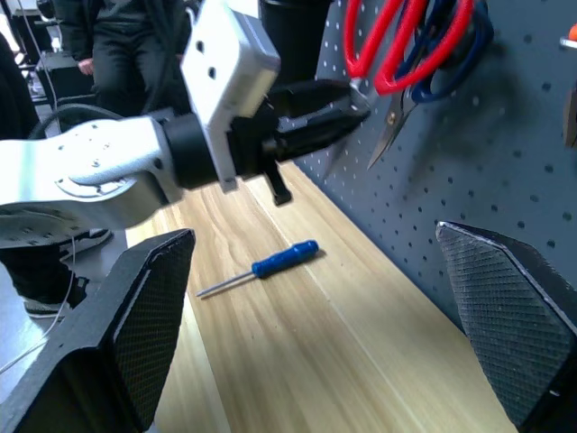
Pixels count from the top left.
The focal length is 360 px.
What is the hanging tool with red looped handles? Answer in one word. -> Scissors
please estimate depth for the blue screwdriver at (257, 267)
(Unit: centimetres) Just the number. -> 40.7
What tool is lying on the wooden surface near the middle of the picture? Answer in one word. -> Screwdriver
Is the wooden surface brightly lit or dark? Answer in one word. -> Bright
